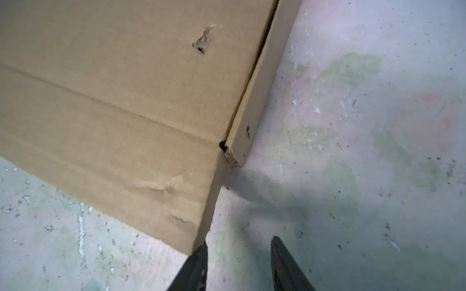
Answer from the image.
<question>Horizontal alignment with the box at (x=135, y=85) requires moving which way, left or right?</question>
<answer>left</answer>
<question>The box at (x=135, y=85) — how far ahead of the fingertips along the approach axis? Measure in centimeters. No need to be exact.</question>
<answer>approximately 4 centimeters</answer>
